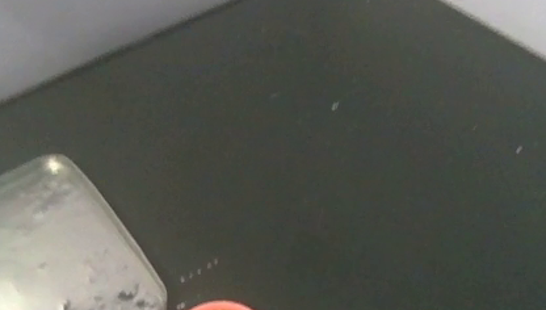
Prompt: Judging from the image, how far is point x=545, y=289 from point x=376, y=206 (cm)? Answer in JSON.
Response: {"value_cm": 12.6}

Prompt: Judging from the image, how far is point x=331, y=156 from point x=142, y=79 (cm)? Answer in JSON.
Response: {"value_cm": 20.0}

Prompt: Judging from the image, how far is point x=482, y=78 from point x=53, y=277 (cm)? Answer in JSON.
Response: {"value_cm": 40.5}

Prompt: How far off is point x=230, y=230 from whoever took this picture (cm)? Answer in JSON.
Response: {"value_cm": 41.7}

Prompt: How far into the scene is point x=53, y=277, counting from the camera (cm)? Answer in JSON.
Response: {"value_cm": 38.6}

